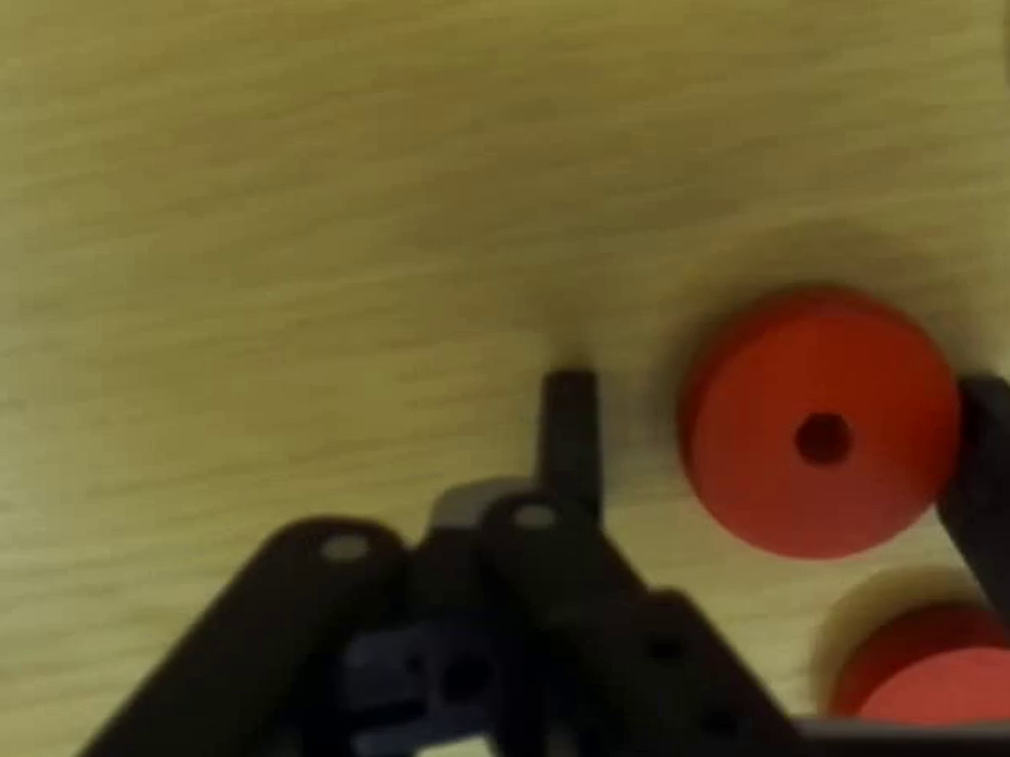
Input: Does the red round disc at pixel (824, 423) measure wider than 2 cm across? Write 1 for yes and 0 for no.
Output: 1
